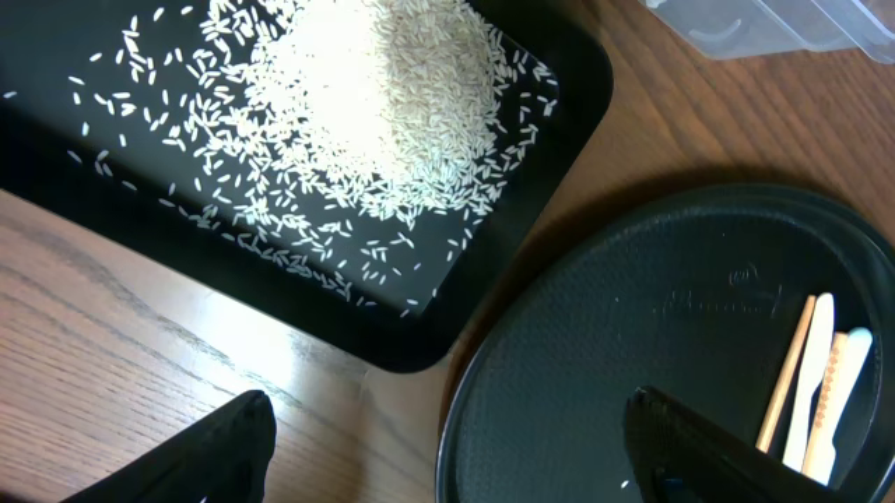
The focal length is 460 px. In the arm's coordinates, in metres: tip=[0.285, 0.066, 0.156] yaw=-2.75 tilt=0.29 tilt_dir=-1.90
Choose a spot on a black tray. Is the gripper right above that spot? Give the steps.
Black tray: at (53, 30)
Where the gripper would land: (391, 243)
Error right in the image ≈ -0.148 m
Error up in the image ≈ 0.102 m
Image right, in the arm's axes = (cos(yaw), sin(yaw)) = (cos(-2.75), sin(-2.75)) = (-0.924, -0.382)
Image up, in the arm's axes = (-sin(yaw), cos(yaw)) = (0.382, -0.924)
Move = error right × image right + error up × image up = -0.148 × (-0.924, -0.382) + 0.102 × (0.382, -0.924) = (0.176, -0.038) m
Target = tip + move = (0.285, 0.066) + (0.176, -0.038) = (0.461, 0.028) m
Length of the move = √(0.176² + (-0.038)²) = 0.180 m
Lined up (within 0.02 m)? 0.180 ≥ 0.02, so no
